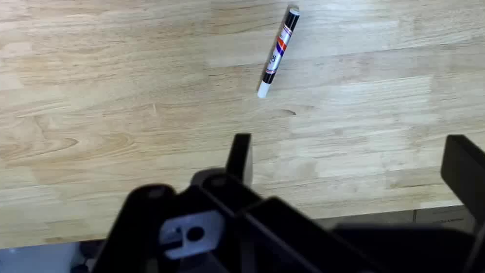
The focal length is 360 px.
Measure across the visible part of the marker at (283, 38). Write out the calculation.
Actual size ~ 14.9 cm
Edge pixels: (260, 97), (296, 6)
Apparent size = sqrt((296 - 260)**2 + (97 - 6)**2) = 98 px
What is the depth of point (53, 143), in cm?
60.4
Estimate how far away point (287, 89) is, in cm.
56.4
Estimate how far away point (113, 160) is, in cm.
63.2
